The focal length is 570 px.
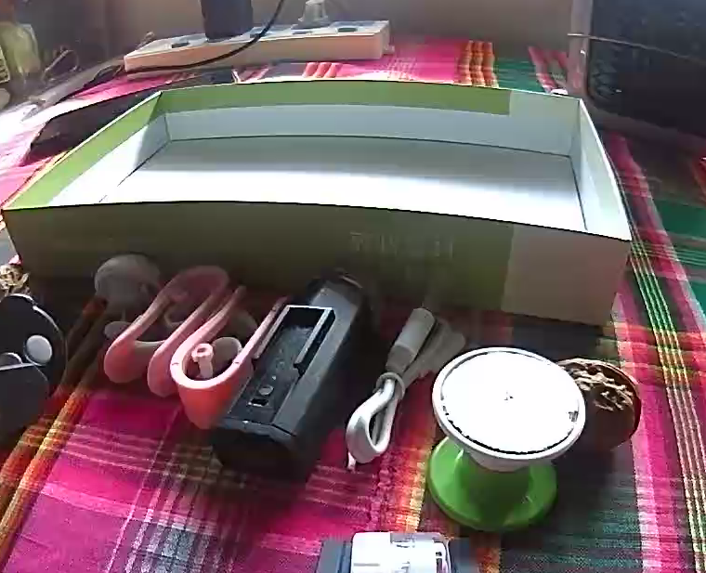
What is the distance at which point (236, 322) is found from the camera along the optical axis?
17.4 centimetres

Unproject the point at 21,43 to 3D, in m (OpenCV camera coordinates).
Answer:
(-0.375, -0.300, 0.537)

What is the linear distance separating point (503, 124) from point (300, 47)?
0.274 metres

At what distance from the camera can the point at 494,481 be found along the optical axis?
0.126 metres

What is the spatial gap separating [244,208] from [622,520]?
0.480ft

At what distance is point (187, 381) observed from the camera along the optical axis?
0.149 m

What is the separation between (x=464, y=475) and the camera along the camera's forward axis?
0.429ft

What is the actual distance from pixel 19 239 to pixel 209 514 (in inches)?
6.39

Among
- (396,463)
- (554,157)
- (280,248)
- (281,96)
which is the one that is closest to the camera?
(396,463)

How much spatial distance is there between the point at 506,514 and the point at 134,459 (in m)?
0.104

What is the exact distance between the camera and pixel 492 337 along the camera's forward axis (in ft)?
0.594

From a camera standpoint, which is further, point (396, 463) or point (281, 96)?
point (281, 96)

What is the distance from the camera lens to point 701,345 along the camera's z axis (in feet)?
0.574

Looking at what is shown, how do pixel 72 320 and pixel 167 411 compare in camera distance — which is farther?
pixel 72 320

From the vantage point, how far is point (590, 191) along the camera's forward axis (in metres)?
0.231

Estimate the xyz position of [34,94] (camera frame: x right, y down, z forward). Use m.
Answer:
(-0.367, -0.243, 0.571)

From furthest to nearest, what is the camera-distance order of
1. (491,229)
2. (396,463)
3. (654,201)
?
(654,201) → (491,229) → (396,463)

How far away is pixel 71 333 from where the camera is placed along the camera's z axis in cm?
19.9

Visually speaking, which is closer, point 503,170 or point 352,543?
point 352,543

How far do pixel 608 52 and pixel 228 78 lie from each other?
0.272 m

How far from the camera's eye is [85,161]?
10.48 inches

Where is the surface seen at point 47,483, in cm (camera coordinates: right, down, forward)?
(-9.1, 5.3, 14.4)

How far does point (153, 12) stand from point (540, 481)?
29.44 inches
